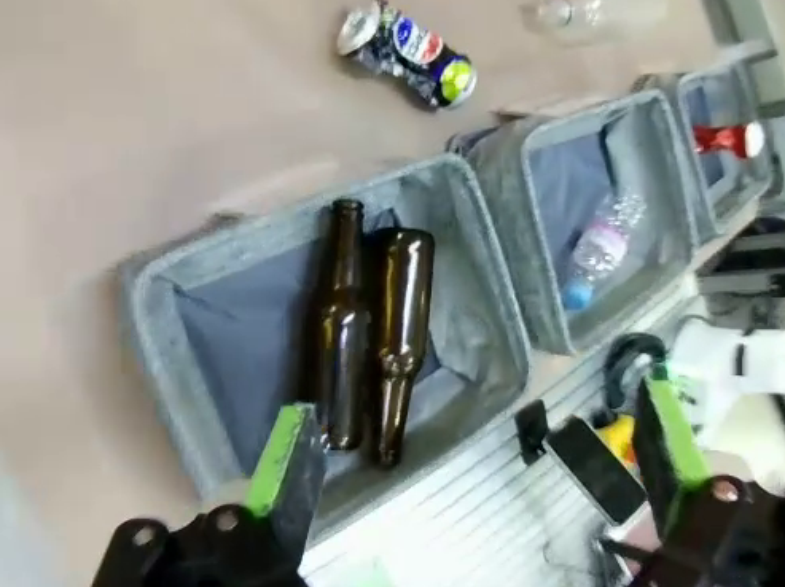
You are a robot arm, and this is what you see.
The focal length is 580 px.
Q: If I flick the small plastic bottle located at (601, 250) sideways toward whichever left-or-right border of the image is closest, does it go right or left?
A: right
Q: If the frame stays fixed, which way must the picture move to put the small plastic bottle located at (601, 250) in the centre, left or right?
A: left
